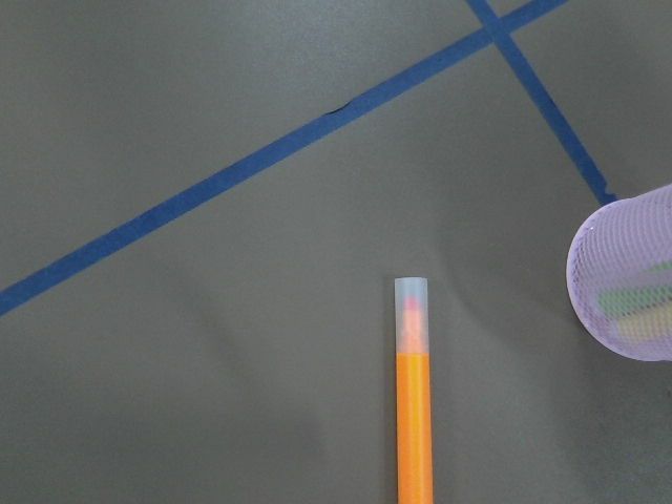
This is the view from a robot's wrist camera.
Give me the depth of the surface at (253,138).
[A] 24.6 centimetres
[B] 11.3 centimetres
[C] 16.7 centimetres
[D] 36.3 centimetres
A
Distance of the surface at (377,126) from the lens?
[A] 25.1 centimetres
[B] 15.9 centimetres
A
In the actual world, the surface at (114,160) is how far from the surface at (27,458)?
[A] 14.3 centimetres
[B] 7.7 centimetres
A
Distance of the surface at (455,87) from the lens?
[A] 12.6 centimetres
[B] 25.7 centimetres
B
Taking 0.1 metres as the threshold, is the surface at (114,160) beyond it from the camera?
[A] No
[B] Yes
B
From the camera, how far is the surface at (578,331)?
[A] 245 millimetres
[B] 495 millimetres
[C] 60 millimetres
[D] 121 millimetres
A
